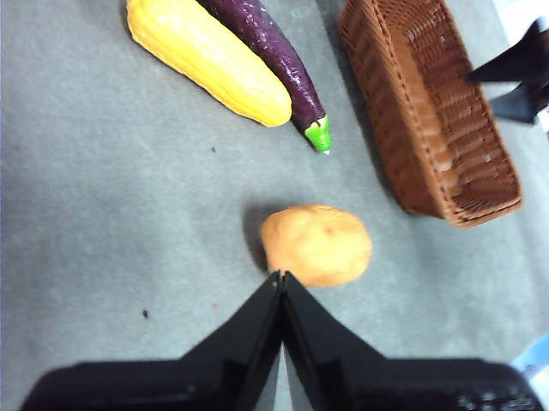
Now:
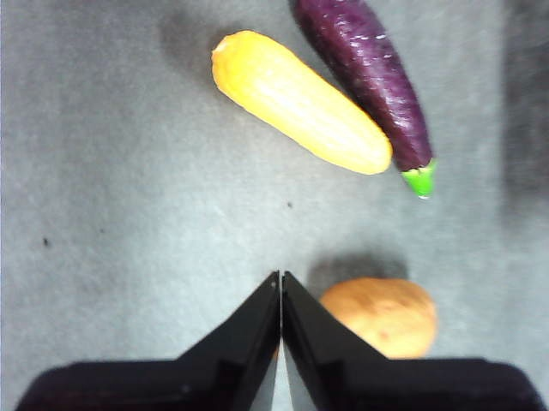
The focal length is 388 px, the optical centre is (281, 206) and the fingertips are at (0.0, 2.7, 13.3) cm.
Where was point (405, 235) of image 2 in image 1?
[320, 189]
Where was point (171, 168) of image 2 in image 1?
[92, 100]
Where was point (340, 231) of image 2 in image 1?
[263, 179]
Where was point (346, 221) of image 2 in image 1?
[267, 171]
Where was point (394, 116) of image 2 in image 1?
[287, 73]
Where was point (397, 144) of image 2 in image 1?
[295, 100]
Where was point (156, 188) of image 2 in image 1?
[78, 115]
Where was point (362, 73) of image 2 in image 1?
[255, 34]
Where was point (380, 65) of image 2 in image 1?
[267, 28]
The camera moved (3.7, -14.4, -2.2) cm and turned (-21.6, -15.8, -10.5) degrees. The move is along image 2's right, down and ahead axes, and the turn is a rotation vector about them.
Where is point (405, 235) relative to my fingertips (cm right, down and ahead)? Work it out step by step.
Match in image 1: (320, 189)
Lens distortion: small
With the camera's turn undone = (320, 189) rotated by (21.6, 15.8, 10.5) degrees = (462, 45)
Parallax in y = 45 − 235 = -190 px
Pixels from centre = 45 − 206 = -161 px
Depth = (focal length × move down − pixels from centre × move ahead) / parallax = (388 × (-14.4) − (-161) × (-2.2)) / (-190) = (-5587.2 − 354.2) / (-190) = -5941.4 / (-190) = 31.3 cm
Right of the camera = (x − centre x) × depth / focal length = (405 − 281) × 31.3 / 388 = 10.0 cm
Down from the camera = (y − centre y) × depth / focal length = (235 − 206) × 31.3 / 388 = 2.3 cm
Offset = (right, down, depth) − fingertips = (10.0, 2.3, 31.3) − (0.0, 2.7, 13.3) = (10.0, -0.4, 18.0) cm
Between the fingers? no
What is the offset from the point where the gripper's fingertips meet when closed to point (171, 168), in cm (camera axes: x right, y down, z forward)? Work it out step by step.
Match in image 1: (92, 100)
Lens distortion: small
With the camera's turn undone = (92, 100) rotated by (21.6, 15.8, 10.5) degrees = (226, -94)
Parallax in y = -94 − 168 = -262 px
Pixels from centre = -94 − 206 = -300 px
Depth = (focal length × move down − pixels from centre × move ahead) / parallax = (388 × (-14.4) − (-300) × (-2.2)) / (-262) = (-5587.2 − 660) / (-262) = -6247.2 / (-262) = 23.8 cm
Right of the camera = (x − centre x) × depth / focal length = (171 − 281) × 23.8 / 388 = -6.7 cm
Down from the camera = (y − centre y) × depth / focal length = (168 − 206) × 23.8 / 388 = -2.3 cm
Offset = (right, down, depth) − fingertips = (-6.7, -2.3, 23.8) − (0.0, 2.7, 13.3) = (-6.7, -5.0, 10.5) cm
Between the fingers? no
